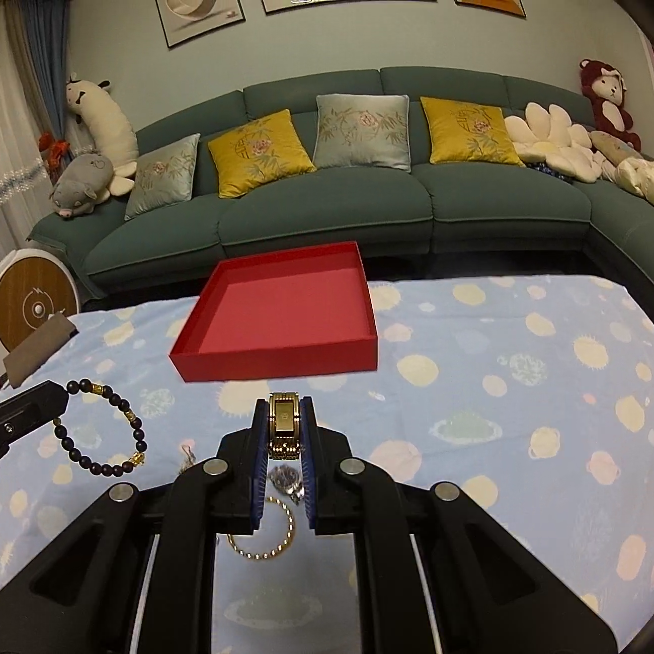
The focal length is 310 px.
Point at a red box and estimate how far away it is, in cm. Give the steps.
Pixel: (289, 312)
Edge pixels: (186, 322), (371, 305)
Span in pixels = sqrt((371 - 186)^2 + (322 - 305)^2) = 186 px
Physical span: about 25.8 cm
Distance = focal length * physical span / span in pixels = 310 * 25.8 / 186 = 43.0 cm
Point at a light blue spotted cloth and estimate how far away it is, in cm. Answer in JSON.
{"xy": [538, 394], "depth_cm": 24.0}
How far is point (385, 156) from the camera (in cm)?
107.1
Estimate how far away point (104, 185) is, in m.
1.273
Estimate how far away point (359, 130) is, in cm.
106.4
